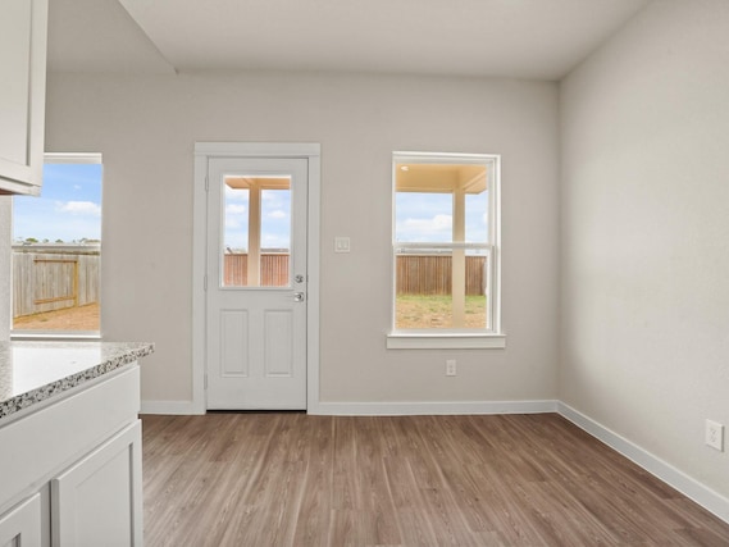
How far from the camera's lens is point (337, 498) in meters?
2.11

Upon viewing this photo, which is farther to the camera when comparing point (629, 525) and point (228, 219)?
point (228, 219)

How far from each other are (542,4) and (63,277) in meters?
3.94

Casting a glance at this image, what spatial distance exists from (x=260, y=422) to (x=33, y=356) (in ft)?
7.26

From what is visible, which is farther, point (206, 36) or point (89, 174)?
point (89, 174)

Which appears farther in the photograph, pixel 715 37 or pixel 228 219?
pixel 228 219

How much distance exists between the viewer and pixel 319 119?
133 inches

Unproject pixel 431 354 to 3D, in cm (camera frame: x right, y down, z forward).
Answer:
(53, 65, 343)

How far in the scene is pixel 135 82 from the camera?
3336 millimetres

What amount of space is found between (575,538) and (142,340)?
3.13 meters

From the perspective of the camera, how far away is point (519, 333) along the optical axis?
3.48 metres

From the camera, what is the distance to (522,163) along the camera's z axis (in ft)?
11.4

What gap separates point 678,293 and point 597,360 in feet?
2.82

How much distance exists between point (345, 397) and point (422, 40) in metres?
2.67

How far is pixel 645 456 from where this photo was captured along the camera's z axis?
2.50m

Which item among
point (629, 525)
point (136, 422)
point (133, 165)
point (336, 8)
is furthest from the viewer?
point (133, 165)

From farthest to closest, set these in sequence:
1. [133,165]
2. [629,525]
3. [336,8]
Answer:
1. [133,165]
2. [336,8]
3. [629,525]

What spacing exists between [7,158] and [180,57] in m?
2.37

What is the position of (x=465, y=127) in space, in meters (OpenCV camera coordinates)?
(0.82, -1.18, 3.45)

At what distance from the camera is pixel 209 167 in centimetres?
338

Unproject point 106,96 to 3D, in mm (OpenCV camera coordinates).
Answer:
(-2026, -1390, 3330)

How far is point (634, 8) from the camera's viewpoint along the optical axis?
8.41 feet

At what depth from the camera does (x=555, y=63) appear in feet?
10.6
